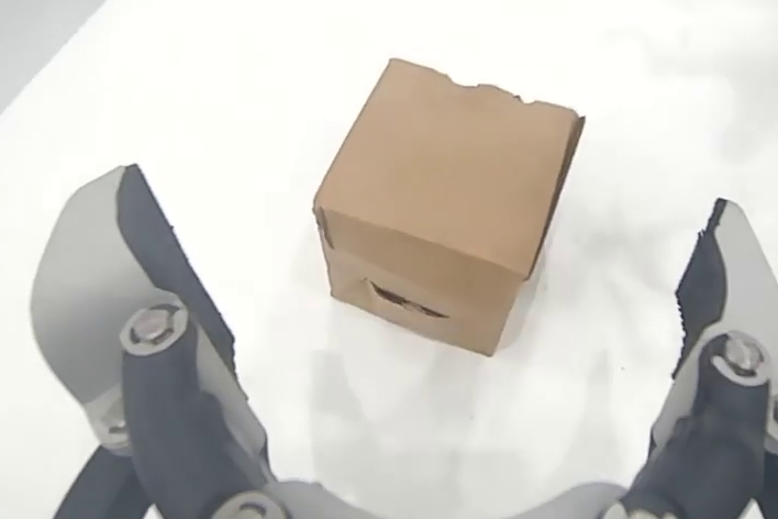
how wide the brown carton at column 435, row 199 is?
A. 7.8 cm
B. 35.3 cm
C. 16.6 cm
A
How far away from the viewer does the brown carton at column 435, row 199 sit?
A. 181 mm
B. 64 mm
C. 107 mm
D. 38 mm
A
